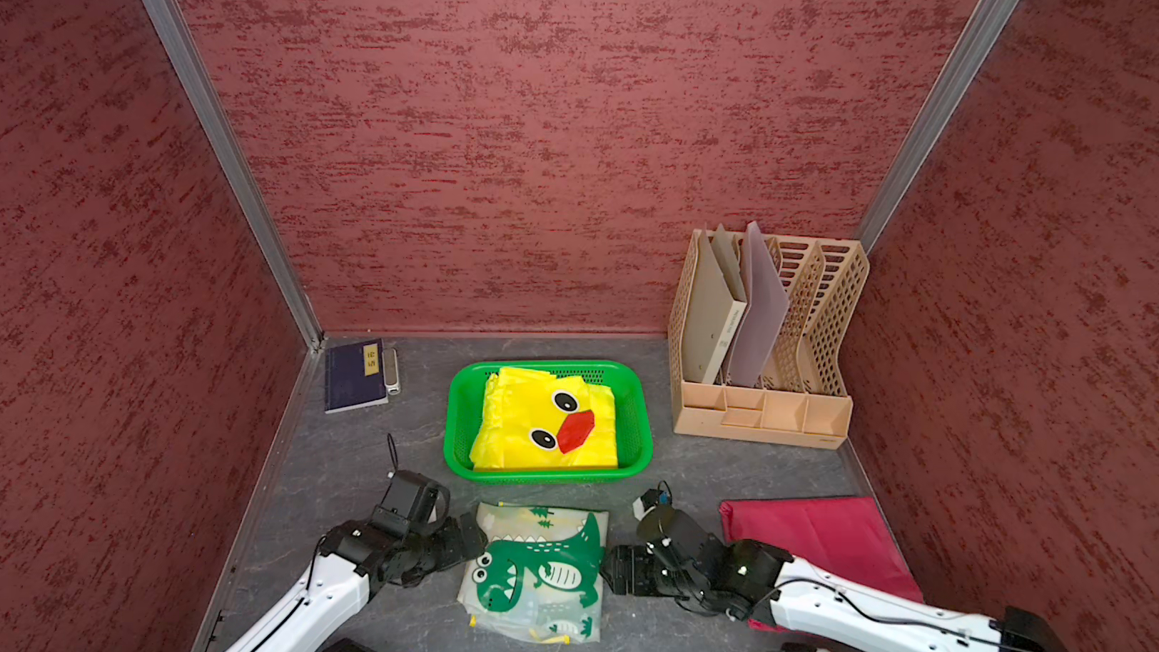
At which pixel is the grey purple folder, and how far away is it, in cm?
(767, 303), 95.2 cm
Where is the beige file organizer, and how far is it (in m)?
(759, 334), 1.020 m
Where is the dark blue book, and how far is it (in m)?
(355, 375), 1.143 m
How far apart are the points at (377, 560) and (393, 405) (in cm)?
57.6
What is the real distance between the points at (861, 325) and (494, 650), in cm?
95.0
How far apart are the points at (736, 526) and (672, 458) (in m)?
0.177
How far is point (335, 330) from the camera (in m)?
1.261
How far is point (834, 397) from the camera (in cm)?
104.7
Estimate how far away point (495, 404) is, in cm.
103.4
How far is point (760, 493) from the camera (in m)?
0.980
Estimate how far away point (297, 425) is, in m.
1.101
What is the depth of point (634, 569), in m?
0.705
